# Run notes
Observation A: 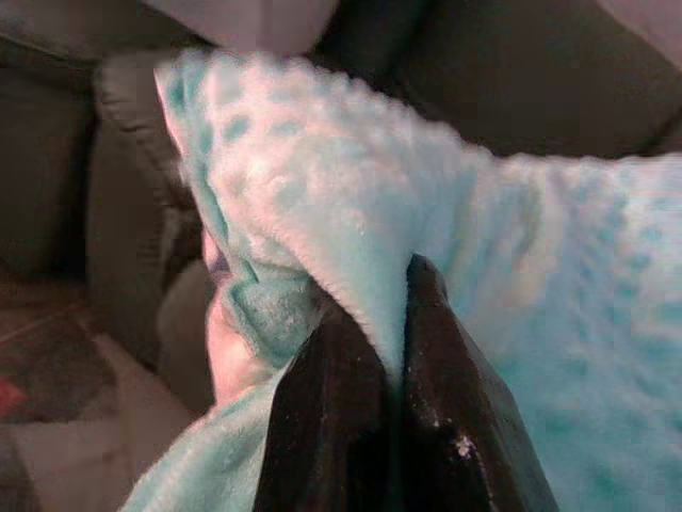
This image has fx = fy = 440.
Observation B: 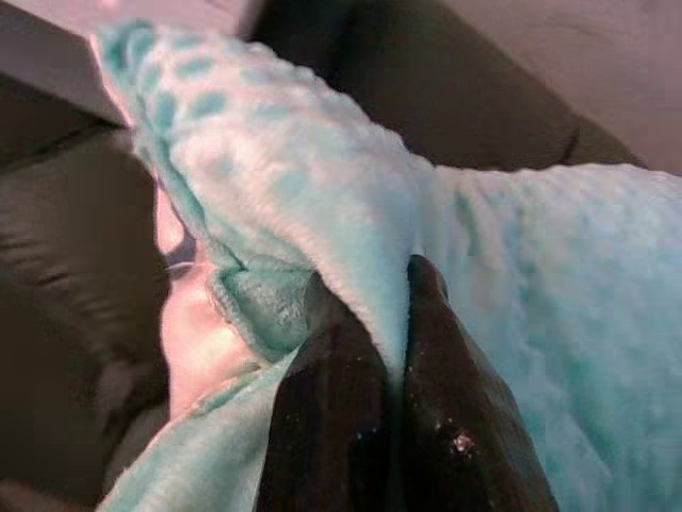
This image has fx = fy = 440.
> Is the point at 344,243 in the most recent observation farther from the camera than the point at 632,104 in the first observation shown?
no
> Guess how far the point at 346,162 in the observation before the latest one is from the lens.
9.6 cm
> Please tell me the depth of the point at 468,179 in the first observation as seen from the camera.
12.9 cm
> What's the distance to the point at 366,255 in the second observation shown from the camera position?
7.5 cm
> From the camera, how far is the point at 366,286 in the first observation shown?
7.2 cm
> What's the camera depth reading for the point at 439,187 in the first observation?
11.8 cm
